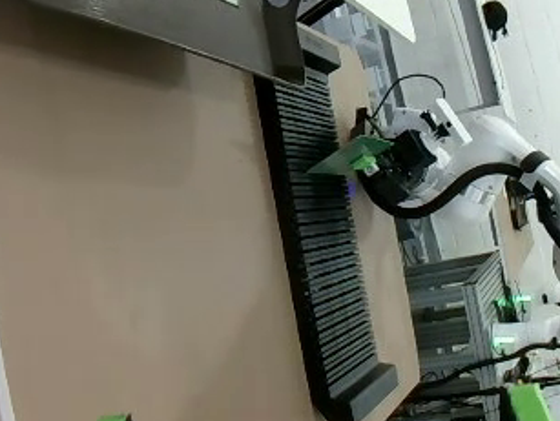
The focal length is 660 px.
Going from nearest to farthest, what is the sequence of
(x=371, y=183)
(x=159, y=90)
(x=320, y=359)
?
1. (x=159, y=90)
2. (x=320, y=359)
3. (x=371, y=183)

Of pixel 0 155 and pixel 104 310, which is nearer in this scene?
pixel 0 155

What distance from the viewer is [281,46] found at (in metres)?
0.69

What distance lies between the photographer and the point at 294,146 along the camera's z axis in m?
0.78

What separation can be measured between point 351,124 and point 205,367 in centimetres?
54.3

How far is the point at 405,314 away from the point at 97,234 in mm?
718

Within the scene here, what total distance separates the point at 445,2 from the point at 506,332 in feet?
6.70

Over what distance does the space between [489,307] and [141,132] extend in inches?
93.81

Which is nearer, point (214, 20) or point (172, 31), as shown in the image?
point (172, 31)

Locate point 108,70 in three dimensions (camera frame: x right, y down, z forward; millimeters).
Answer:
(-143, -117, 531)

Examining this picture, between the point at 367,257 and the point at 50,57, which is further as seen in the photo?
the point at 367,257

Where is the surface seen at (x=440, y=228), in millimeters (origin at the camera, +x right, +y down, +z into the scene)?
(839, 94, 3386)

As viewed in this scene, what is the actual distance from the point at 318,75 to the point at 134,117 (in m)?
0.41

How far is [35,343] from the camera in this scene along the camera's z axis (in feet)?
1.34

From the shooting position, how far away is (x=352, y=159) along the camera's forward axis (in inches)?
33.05

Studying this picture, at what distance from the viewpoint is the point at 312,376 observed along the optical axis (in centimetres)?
74.1

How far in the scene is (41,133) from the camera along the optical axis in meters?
0.45

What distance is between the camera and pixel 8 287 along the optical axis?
0.40 meters

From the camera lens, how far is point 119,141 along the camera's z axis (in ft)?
1.73

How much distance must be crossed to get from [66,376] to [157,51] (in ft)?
1.03

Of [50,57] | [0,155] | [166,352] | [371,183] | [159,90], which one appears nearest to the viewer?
[0,155]

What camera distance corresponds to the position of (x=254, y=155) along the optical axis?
0.73m

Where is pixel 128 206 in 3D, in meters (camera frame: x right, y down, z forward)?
(-0.122, -0.003, 0.523)
